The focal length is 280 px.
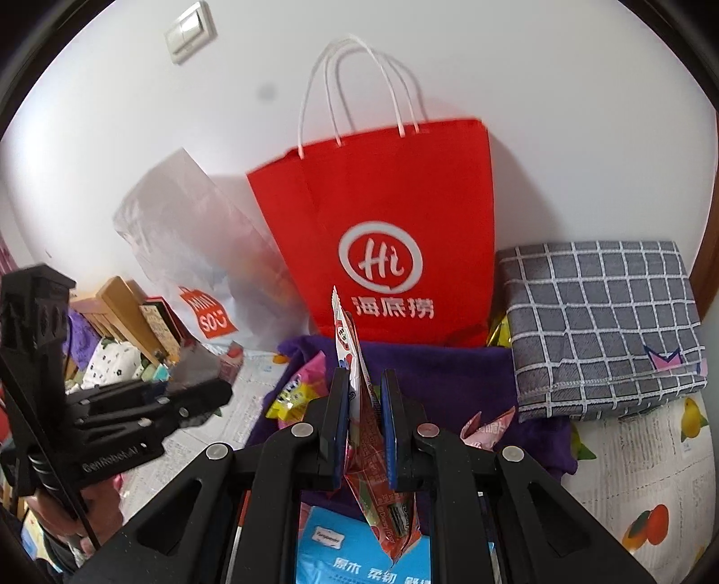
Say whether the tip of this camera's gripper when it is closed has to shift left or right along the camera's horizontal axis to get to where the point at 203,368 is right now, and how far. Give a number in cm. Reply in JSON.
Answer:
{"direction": "left", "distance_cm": 10.4}

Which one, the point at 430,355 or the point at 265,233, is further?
the point at 265,233

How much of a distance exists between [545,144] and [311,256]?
30.9cm

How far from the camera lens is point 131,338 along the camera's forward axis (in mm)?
684

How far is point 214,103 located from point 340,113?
0.192m

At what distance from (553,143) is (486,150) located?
0.504ft

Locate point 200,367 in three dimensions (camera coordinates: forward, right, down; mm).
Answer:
(149, -104, 38)

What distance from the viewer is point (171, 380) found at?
0.139 meters

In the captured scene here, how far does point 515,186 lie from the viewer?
0.284 m

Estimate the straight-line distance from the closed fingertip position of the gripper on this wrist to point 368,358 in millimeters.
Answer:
228

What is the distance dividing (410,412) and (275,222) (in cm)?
24.4

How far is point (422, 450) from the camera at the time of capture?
0.245 feet

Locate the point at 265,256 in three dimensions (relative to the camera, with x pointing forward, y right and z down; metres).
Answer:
(0.354, -0.135, -0.067)

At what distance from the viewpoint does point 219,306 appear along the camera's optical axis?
34.7 cm

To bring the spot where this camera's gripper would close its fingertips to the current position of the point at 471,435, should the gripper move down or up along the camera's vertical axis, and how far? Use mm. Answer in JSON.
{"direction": "down", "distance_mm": 79}

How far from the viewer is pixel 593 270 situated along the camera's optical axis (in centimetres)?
27.9

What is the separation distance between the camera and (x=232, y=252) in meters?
0.309

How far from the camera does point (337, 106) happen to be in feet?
0.859

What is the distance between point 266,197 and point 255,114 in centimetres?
15.2

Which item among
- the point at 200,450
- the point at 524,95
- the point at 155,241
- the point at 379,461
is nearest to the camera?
the point at 379,461

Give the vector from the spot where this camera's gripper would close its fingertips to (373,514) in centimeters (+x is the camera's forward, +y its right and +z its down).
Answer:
(-4.7, 0.2, 4.2)

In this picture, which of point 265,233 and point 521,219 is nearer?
point 521,219

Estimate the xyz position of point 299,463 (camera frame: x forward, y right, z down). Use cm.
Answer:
(6.8, -1.9, 4.5)

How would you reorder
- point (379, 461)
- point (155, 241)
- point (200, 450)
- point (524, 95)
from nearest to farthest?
1. point (379, 461)
2. point (524, 95)
3. point (155, 241)
4. point (200, 450)

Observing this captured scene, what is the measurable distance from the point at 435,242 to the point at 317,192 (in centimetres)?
11.8

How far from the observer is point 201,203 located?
27.3 cm
